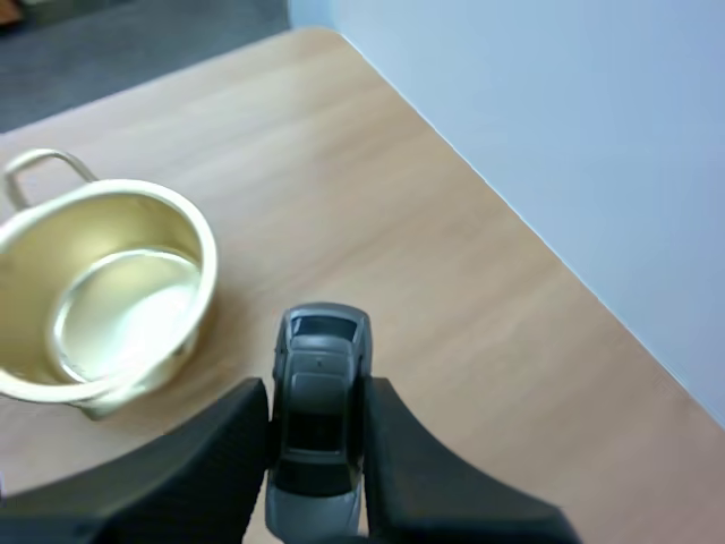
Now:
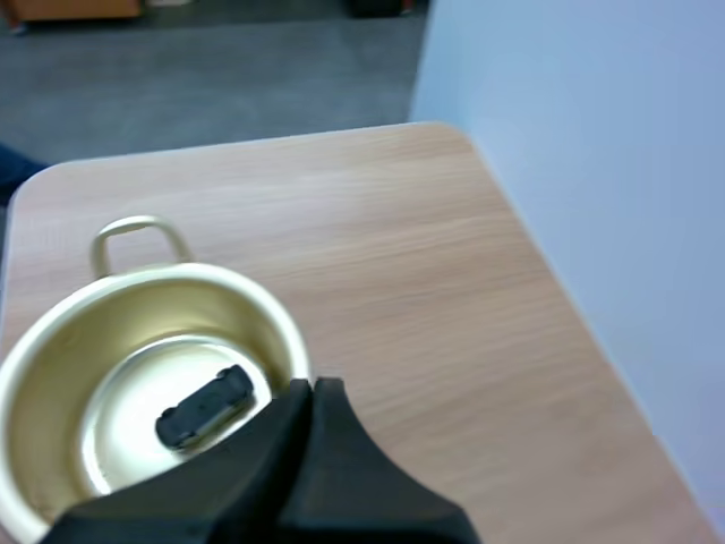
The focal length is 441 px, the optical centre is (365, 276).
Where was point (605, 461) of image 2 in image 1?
[500, 259]
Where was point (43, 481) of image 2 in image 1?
[25, 375]
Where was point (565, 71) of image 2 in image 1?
out of view
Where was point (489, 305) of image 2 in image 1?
[384, 165]
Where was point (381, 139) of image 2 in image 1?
[262, 53]
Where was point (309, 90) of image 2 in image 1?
[220, 50]
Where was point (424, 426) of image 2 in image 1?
[341, 271]
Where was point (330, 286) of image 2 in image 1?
[239, 185]
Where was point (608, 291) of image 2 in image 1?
[472, 118]
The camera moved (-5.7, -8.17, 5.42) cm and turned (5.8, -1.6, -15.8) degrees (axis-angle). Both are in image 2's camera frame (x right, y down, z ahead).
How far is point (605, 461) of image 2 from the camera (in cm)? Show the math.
Match in image 1: (500, 259)
Lens distortion: small
Corrected for the turn = (500, 259) rotated by (-5.8, 1.6, 15.8) degrees = (508, 343)
Parallax in y = 343 - 461 = -118 px
Pixels from centre = 343 - 276 = 67 px
Depth = (focal length * move down - pixels from centre * move ahead) / parallax = (441 * (-8.17) - 67 * 5.42) / (-118) = (-3602.97 - 363.14) / (-118) = -3966.11 / (-118) = 33.6 cm
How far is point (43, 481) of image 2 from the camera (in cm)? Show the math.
Match in image 1: (25, 375)
Lens distortion: small
Corrected for the turn = (25, 375) rotated by (-5.8, 1.6, 15.8) degrees = (19, 324)
Parallax in y = 324 - 481 = -157 px
Pixels from centre = 324 - 276 = 48 px
Depth = (focal length * move down - pixels from centre * move ahead) / parallax = (441 * (-8.17) - 48 * 5.42) / (-157) = (-3602.97 - 260.16) / (-157) = -3863.13 / (-157) = 24.6 cm
